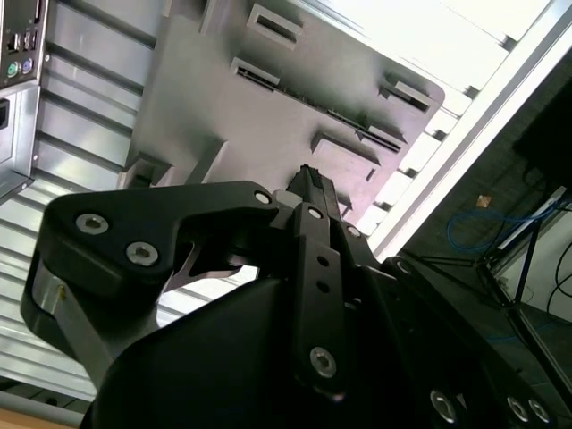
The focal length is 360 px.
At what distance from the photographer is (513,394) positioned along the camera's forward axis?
0.083 meters

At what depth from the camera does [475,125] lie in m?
0.292

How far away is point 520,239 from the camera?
1171 mm

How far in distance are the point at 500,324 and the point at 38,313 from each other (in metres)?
1.872

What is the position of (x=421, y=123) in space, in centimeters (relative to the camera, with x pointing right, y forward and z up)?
(11.1, 28.6, 7.1)

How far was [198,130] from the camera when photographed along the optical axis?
29.7 cm

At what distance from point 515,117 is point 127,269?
4.256 feet

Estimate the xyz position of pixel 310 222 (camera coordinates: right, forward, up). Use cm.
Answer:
(0.9, 11.8, -0.3)

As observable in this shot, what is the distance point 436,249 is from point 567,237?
410 mm

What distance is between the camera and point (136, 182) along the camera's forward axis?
1.019 ft

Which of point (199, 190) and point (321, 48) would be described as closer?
point (199, 190)

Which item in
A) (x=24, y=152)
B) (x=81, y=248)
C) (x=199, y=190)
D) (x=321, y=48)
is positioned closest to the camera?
(x=81, y=248)

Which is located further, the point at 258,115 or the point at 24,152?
the point at 24,152

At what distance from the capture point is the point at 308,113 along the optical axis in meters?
0.285

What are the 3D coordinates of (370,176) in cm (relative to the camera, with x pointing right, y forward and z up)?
(7.2, 30.0, 3.0)

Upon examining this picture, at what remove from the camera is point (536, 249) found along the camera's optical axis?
3.911ft

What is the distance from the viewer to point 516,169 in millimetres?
1181

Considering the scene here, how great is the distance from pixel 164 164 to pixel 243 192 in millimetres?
217

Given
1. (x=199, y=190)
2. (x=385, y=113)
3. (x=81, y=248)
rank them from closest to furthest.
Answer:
(x=81, y=248), (x=199, y=190), (x=385, y=113)

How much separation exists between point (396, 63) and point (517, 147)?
1.095 m

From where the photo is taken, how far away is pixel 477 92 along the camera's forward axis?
279 mm

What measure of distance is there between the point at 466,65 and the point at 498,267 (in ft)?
3.947

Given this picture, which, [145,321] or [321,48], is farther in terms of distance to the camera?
[321,48]
